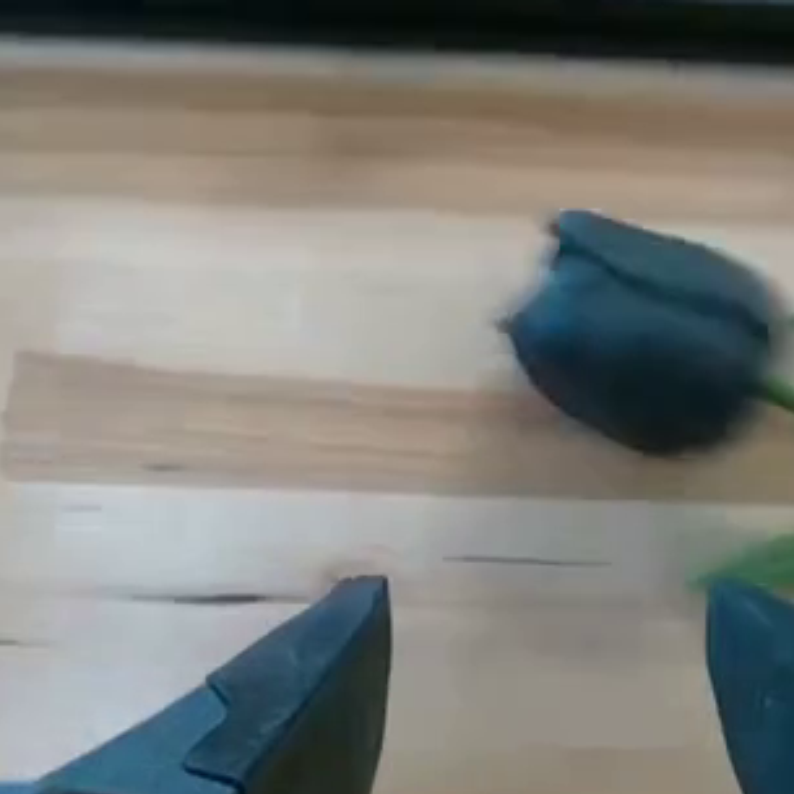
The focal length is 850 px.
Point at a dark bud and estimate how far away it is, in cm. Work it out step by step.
Location: (646, 329)
Edge pixels: (540, 283), (761, 394)
Apparent span = sqrt((761 - 540)^2 + (394 - 283)^2) = 247 px
True span ≈ 4.3 cm
Distance = focal length * true span / apparent span = 850 * 4.3 / 247 = 14.8 cm
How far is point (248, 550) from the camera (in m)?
0.157
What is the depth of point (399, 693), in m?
0.151
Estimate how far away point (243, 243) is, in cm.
17.3
